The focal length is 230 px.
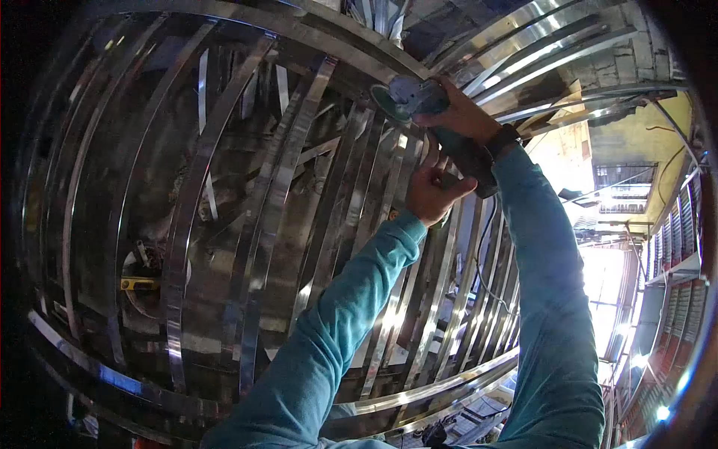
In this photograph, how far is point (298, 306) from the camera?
408mm

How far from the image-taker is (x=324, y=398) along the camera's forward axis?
0.204 meters

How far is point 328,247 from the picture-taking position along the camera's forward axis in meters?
0.406

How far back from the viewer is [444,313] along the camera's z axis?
53.2 cm

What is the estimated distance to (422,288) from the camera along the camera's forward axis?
505 mm

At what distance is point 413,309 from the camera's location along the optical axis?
0.508 meters

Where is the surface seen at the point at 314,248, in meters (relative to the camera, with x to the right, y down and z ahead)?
(-0.092, 0.041, 0.426)

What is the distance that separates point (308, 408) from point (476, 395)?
87.8cm

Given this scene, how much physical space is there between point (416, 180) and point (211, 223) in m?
1.022

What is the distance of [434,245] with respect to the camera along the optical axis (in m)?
0.501

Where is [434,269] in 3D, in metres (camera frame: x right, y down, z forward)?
(0.161, 0.098, 0.500)

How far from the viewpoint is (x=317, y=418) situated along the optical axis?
0.179 m

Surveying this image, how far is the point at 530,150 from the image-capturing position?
1.575 m

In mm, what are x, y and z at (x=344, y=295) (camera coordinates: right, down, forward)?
(-25, 95, 304)
